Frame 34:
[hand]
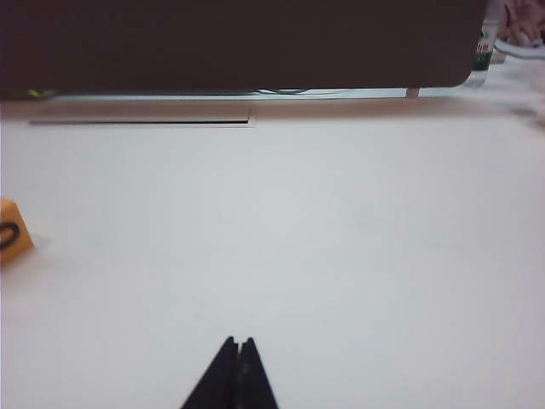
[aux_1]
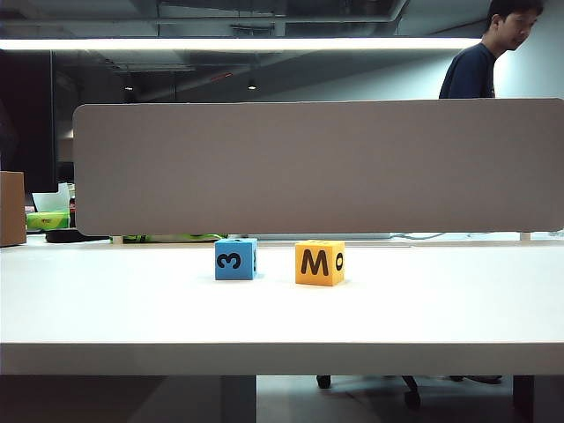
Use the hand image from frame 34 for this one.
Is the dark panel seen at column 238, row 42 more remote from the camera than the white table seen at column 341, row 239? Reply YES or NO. YES
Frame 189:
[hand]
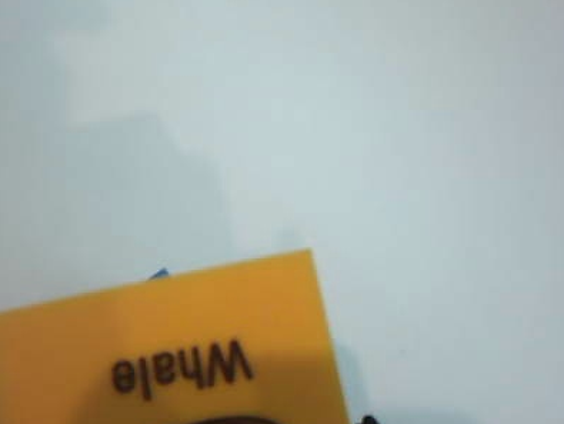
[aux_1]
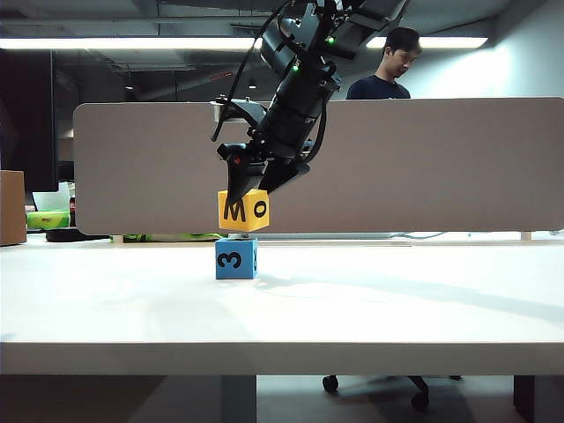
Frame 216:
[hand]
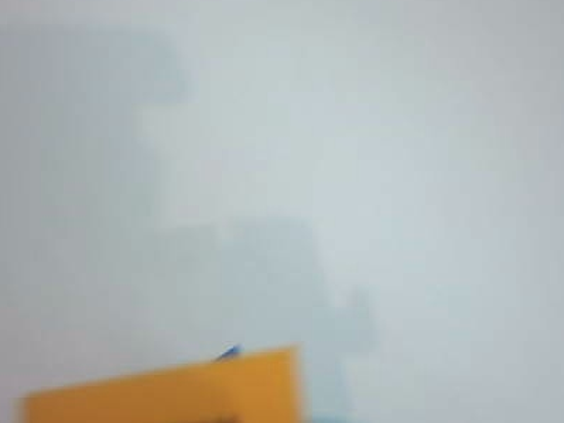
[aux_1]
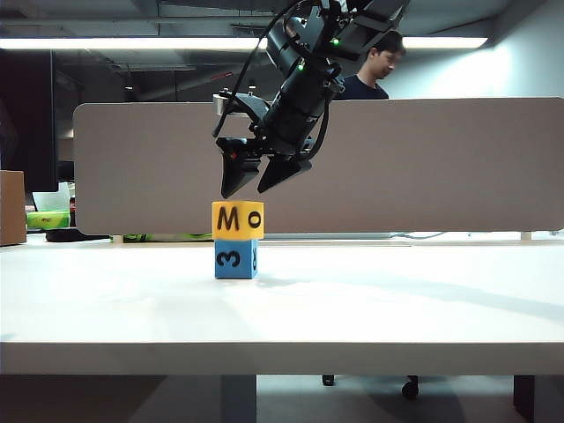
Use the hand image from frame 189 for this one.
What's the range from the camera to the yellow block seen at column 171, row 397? 3.7 inches
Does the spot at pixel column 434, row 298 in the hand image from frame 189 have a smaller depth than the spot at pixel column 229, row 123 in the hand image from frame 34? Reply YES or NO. YES
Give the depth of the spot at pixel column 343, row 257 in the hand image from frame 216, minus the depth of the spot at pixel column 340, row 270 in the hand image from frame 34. -3.8 inches
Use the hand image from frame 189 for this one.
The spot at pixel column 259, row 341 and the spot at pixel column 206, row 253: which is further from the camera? The spot at pixel column 206, row 253
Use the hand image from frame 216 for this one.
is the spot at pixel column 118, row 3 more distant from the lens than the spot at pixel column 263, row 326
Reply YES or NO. YES
